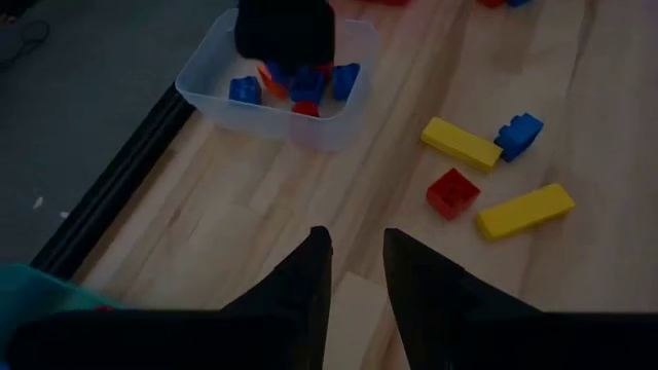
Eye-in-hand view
- Would a right-to-left scan of this photo reach the yellow block at pixel (545, 204) before the orange block at pixel (278, 90)?
- yes
- Which way, right or left, would the blue block at pixel (517, 135) travel in the picture if someone kicked it straight away from the orange block at pixel (278, 90)?
- right
- In standard image coordinates, is the x value of the yellow block at pixel (545, 204) less than half the image width?
- no
